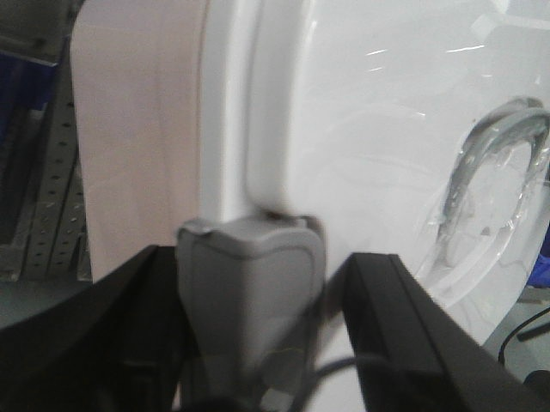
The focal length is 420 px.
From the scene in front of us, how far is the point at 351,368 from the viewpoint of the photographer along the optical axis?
0.571 ft

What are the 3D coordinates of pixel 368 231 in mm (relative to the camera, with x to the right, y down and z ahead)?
(28, 12, 116)

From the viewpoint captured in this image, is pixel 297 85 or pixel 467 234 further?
pixel 467 234

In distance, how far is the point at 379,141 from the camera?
0.357ft

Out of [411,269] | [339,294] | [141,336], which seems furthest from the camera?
[411,269]

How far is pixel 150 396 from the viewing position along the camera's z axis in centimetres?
7.4

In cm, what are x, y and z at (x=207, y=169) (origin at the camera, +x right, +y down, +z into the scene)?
(-1.3, -0.4, 9.4)

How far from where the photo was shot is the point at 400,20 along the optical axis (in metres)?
0.101

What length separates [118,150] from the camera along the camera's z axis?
13.1 cm

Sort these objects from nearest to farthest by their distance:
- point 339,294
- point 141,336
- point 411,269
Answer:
point 141,336, point 339,294, point 411,269

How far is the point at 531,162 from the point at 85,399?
0.234 meters

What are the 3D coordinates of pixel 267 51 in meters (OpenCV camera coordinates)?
(0.000, -0.027, 0.084)

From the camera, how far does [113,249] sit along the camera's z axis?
0.504 feet

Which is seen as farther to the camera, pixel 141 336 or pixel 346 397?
pixel 346 397

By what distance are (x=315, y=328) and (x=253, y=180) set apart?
0.043 metres

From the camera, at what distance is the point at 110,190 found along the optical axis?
142 millimetres

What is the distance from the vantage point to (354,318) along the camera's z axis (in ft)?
0.333

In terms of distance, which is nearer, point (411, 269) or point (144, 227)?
point (144, 227)

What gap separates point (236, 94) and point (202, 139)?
0.043ft

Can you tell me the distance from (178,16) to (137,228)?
6.8cm

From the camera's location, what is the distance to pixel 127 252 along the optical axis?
0.475ft

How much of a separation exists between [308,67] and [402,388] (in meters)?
0.061

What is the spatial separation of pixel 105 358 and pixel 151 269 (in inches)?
1.00
